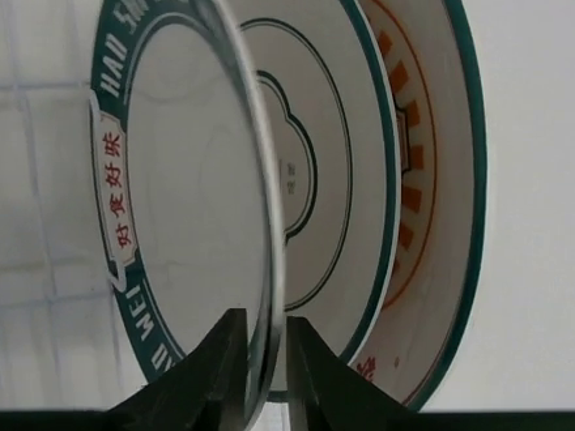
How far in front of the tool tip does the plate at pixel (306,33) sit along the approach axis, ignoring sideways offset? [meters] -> Looks like 0.064 meters.
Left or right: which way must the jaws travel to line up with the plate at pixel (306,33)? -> It's right for the plate at pixel (306,33).
